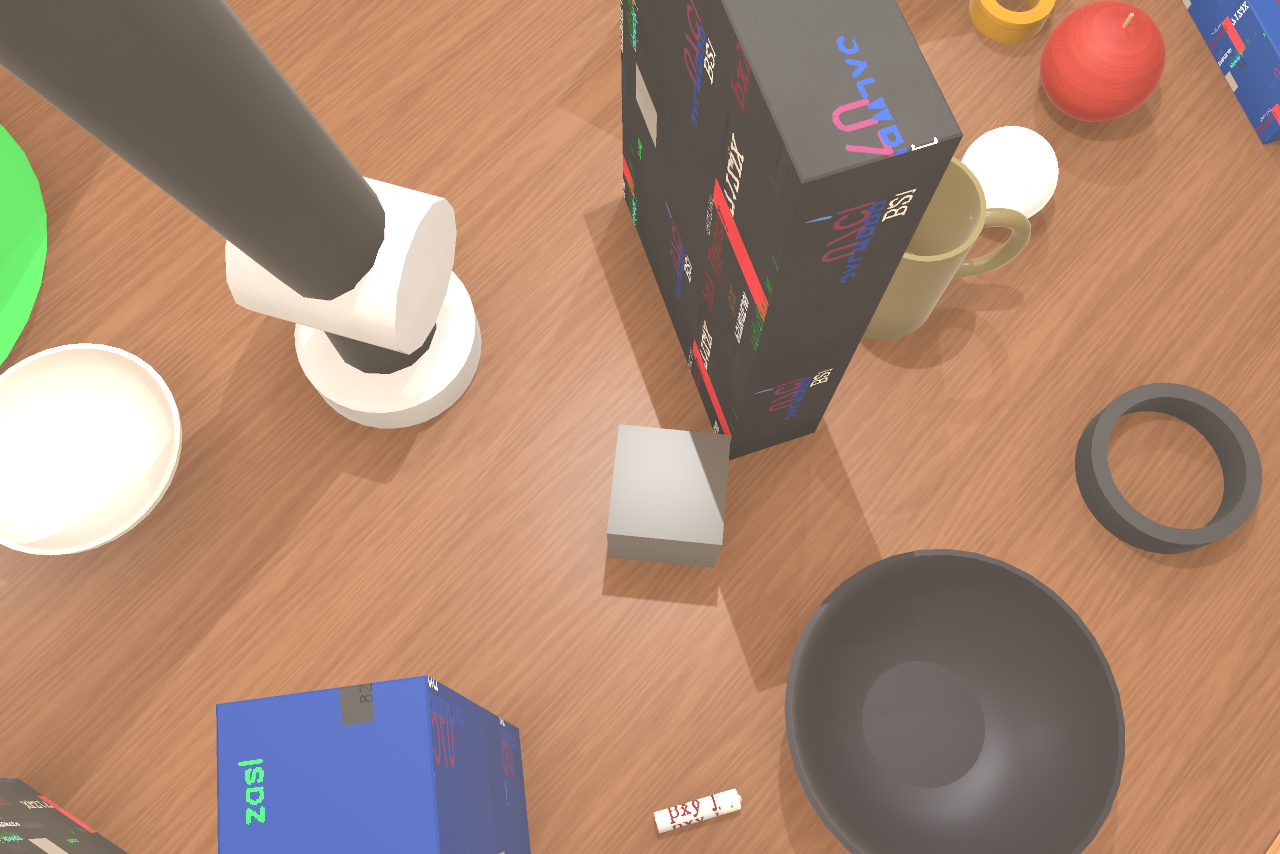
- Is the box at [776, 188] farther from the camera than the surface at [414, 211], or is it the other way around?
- the surface at [414, 211]
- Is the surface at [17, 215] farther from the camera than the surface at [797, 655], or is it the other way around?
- the surface at [17, 215]
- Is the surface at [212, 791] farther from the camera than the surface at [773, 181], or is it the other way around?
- the surface at [212, 791]
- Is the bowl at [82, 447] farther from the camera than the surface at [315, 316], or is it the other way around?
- the bowl at [82, 447]
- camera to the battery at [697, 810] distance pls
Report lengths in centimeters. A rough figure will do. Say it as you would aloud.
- fifty-five centimetres
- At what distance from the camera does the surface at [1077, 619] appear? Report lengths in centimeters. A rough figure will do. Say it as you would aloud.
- fifty-three centimetres
